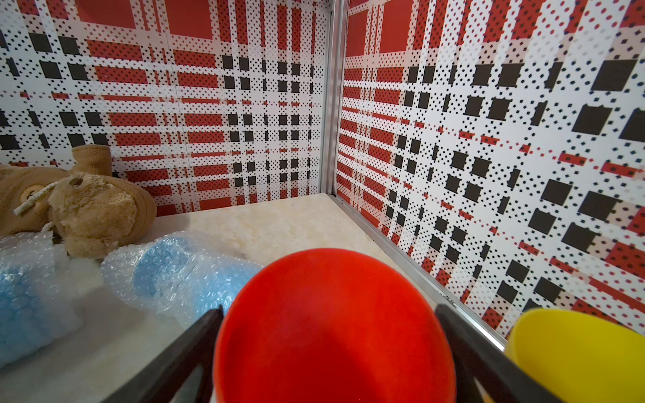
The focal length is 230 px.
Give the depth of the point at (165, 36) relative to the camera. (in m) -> That's 0.392 meters.
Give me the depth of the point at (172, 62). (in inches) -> Estimated at 16.1 inches.
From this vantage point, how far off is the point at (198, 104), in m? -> Looks like 0.453 meters.
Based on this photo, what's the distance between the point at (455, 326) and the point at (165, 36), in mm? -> I get 544 millimeters.
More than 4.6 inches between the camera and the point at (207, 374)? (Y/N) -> N.
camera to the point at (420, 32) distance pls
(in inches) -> Around 13.4 inches.
